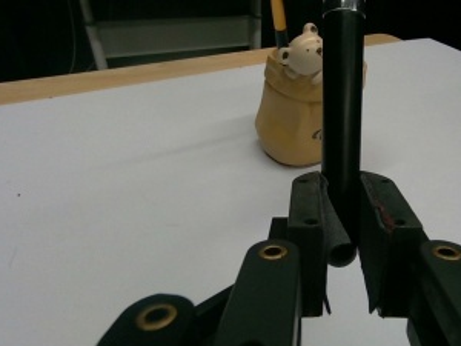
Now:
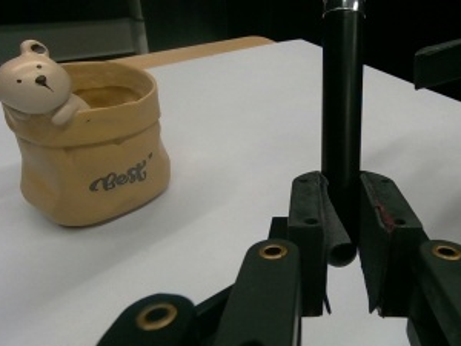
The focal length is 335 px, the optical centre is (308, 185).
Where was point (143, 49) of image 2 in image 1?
[256, 44]
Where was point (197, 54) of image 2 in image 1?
hidden
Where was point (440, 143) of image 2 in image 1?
out of view
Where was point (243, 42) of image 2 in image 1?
[374, 39]
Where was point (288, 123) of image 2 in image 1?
[432, 111]
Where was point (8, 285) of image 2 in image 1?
[257, 195]
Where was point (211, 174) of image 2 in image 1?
[376, 143]
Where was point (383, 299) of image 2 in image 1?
on the gripper
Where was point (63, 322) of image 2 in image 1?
hidden
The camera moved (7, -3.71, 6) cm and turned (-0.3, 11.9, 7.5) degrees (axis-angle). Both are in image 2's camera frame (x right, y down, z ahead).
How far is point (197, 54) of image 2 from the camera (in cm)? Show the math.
Same point in image 1: hidden, so can't triangulate
Depth ≈ 50.6 cm
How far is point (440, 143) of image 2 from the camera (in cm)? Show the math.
Same point in image 1: out of view, so can't triangulate
Depth ≈ 36.3 cm
